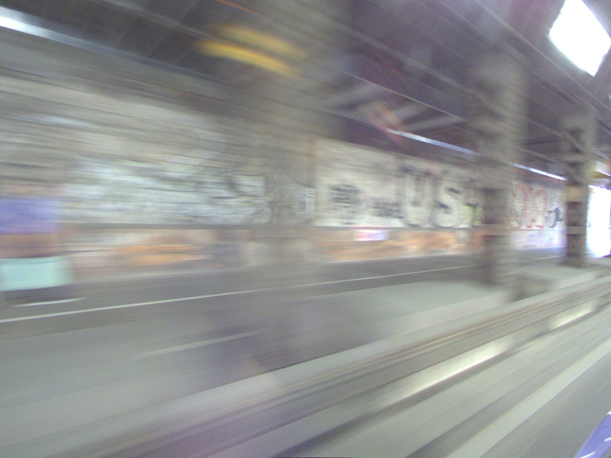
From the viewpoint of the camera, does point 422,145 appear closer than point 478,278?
No

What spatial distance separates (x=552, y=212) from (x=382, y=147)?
1605cm

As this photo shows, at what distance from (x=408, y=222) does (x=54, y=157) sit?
10.7 meters

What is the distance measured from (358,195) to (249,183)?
397cm

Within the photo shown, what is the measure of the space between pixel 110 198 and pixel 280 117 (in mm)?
6285

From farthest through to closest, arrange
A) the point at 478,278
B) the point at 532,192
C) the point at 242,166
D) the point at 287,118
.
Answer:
the point at 532,192, the point at 242,166, the point at 478,278, the point at 287,118

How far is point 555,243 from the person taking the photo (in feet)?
74.6

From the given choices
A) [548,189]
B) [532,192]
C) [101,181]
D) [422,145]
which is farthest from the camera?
[548,189]

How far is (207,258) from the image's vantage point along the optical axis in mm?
8733

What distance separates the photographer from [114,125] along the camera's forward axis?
24.8 feet

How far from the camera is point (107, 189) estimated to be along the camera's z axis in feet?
24.7

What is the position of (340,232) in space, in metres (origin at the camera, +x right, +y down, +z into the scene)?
(1.05, 0.10, 11.33)

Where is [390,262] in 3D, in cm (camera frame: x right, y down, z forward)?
(257, 96, 1132)

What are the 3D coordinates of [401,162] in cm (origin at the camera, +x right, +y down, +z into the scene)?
(339, -226, 1323)

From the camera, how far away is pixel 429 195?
1437 cm

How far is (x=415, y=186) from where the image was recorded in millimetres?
13880

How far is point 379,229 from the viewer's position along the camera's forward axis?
12467 millimetres

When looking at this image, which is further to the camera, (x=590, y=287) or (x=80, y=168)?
(x=80, y=168)

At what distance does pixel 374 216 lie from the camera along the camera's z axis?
41.1ft

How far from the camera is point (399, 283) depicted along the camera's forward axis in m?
7.87

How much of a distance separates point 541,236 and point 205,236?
20.2 meters

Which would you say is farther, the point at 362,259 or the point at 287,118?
the point at 362,259

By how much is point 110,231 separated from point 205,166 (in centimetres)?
243
